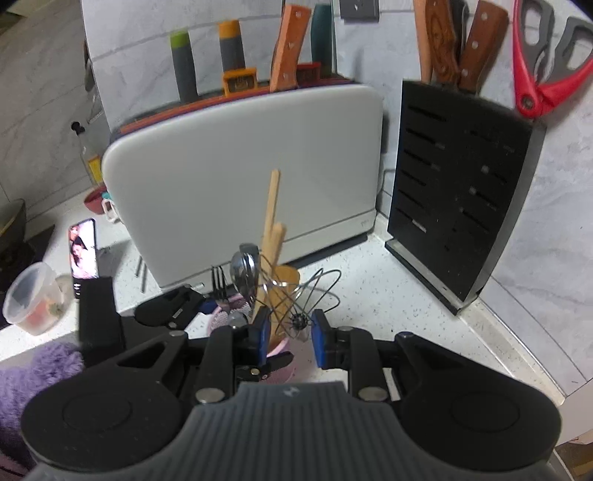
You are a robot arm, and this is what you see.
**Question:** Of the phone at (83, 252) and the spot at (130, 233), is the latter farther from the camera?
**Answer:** No

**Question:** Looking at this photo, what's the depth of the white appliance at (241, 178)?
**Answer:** 318 millimetres

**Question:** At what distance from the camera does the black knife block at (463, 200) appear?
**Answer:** 247 millimetres

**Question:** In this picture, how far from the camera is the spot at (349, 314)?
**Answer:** 383 millimetres

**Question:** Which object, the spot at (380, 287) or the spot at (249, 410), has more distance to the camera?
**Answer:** The spot at (380, 287)

